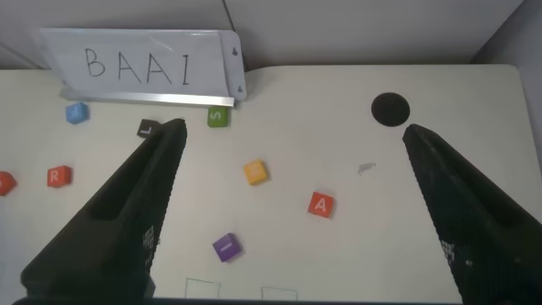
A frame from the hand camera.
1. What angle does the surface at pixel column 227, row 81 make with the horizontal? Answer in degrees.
64
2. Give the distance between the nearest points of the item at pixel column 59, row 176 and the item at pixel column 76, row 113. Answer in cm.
8
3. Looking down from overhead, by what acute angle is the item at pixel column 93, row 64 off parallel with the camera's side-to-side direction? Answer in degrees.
7
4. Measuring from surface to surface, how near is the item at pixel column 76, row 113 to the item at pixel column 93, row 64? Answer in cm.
1
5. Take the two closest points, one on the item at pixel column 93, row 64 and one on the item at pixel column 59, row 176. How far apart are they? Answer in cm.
12
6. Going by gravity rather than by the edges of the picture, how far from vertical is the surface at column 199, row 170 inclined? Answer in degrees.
90
